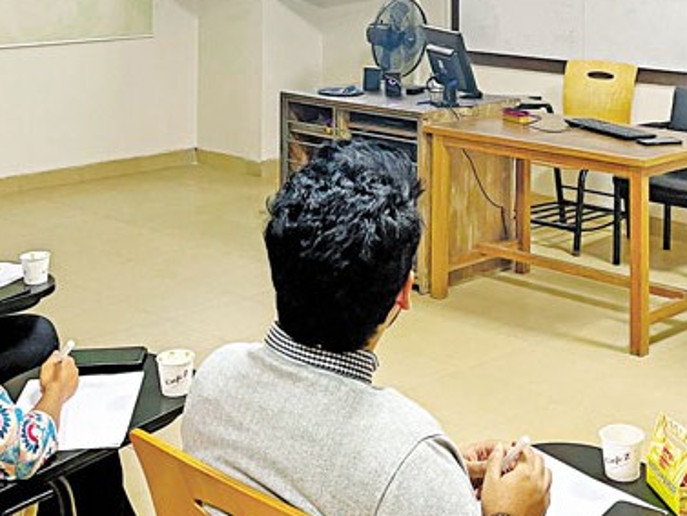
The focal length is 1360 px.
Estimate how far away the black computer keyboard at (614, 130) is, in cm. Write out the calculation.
Edge pixels: (564, 119), (677, 143)
Real size ~ 41.5 cm
Size in pixels = sqrt((677 - 564)**2 + (143 - 119)**2) = 116 px
Depth = focal length * real size / size in pixels = 1360 * 41.5 / 116 = 486.6 cm
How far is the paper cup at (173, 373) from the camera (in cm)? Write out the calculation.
Edge pixels: (175, 348), (175, 398)
Real size ~ 8.3 cm
Size in pixels = 398 - 348 = 50 px
Depth = focal length * real size / size in pixels = 1360 * 8.3 / 50 = 225.8 cm
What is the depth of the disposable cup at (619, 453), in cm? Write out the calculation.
Edge pixels: (622, 423), (622, 482)
Real size ~ 8.4 cm
Size in pixels = 482 - 423 = 59 px
Depth = focal length * real size / size in pixels = 1360 * 8.4 / 59 = 193.6 cm
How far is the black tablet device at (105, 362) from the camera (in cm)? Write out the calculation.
Edge pixels: (70, 355), (148, 352)
Real size ~ 14.0 cm
Size in pixels = sqrt((148 - 70)**2 + (355 - 352)**2) = 78 px
Depth = focal length * real size / size in pixels = 1360 * 14.0 / 78 = 244.1 cm
